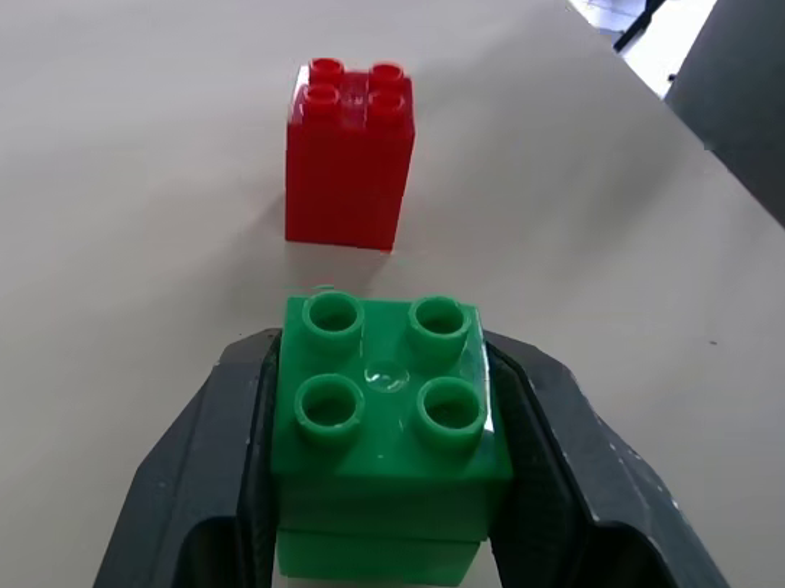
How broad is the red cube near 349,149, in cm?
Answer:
3.2 cm
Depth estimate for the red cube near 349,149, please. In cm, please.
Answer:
14.7 cm
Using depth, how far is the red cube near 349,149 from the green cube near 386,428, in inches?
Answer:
3.6 in
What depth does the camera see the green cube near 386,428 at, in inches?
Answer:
3.0 in
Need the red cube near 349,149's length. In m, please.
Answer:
0.049 m
